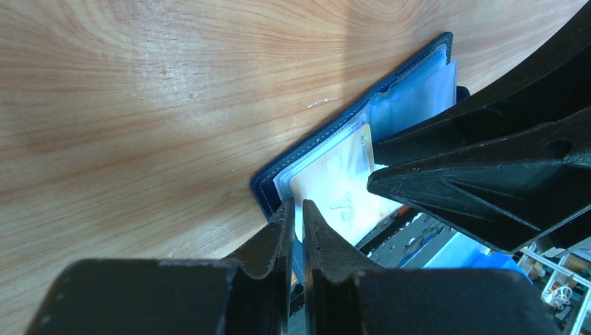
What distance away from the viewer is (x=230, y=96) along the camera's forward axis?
109 mm

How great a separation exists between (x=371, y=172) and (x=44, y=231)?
5.89 inches

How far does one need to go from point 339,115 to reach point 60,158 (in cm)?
11.3

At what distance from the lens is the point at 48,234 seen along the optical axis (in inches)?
3.47

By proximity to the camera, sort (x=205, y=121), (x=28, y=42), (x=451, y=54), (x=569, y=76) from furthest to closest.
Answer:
(x=451, y=54)
(x=569, y=76)
(x=205, y=121)
(x=28, y=42)

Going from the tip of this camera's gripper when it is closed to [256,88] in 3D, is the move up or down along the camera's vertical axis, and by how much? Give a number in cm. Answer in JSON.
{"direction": "up", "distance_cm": 4.9}

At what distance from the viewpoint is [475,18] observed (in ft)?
0.68

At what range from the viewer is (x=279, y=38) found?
11.2cm

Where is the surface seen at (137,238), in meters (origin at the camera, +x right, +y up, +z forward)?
(-0.059, -0.024, 0.108)

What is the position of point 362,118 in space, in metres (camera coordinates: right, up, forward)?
(0.033, 0.027, 0.159)

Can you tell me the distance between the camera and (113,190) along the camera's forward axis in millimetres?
95

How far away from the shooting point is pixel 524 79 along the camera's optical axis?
13.6 cm

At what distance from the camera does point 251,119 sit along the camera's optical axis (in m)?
0.12

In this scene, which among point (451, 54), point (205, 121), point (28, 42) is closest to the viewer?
point (28, 42)

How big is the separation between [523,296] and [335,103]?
125 millimetres

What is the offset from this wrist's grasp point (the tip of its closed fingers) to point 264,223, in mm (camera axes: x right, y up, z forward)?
(-17, -9, 1)

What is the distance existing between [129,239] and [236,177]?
4.5 centimetres

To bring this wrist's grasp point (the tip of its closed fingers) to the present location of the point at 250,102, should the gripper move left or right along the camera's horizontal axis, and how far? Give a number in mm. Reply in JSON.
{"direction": "left", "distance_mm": 18}

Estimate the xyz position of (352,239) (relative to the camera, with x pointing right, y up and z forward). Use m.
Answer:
(0.034, -0.045, 0.197)

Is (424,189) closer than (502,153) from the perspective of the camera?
No

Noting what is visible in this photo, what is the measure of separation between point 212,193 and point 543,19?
1.227 feet

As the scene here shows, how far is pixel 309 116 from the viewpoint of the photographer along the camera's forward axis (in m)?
0.14

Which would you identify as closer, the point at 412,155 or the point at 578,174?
the point at 578,174

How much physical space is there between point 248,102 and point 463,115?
4.21 inches

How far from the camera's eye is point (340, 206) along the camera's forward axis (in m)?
0.17

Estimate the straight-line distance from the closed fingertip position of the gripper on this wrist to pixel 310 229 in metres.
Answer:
0.05
